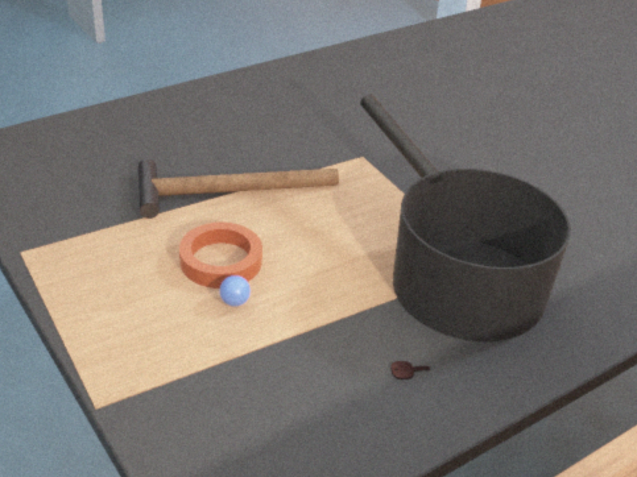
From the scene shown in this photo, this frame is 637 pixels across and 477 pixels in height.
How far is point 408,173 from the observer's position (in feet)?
4.23

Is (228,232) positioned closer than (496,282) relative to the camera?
No

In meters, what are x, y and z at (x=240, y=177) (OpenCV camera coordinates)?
(-0.111, -0.087, 1.207)

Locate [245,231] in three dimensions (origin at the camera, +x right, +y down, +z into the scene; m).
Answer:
(-0.095, -0.010, 1.110)

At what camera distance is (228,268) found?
105.0cm

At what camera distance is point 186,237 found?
42.98 inches

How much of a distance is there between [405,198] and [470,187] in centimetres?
11.7

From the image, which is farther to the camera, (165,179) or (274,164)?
(274,164)

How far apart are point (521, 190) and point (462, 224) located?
0.10 meters

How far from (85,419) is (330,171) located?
0.94 meters

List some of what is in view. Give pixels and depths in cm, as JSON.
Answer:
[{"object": "hammer", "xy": [222, 183], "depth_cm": 120.0}, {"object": "ball", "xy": [235, 291], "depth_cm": 100.7}, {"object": "key", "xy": [405, 369], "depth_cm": 96.4}]

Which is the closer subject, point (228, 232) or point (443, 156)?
point (228, 232)

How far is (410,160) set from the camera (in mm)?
1104

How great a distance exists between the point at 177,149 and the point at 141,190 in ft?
0.50

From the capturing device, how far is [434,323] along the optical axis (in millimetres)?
1014

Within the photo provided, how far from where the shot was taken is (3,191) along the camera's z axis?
119.0cm

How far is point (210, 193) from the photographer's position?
1.22m

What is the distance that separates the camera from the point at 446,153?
1340 mm
